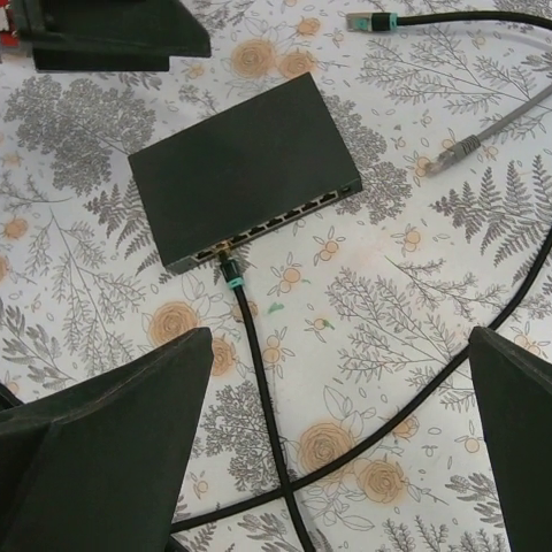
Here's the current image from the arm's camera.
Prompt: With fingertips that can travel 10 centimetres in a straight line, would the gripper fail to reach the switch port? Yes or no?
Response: yes

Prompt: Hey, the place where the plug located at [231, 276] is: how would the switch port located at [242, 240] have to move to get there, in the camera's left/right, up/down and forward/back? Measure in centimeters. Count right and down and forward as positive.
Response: (-0.4, +2.7, -1.4)

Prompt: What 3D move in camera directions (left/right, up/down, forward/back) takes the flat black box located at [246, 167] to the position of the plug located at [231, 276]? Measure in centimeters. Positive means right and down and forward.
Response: (-0.9, +8.2, -0.9)

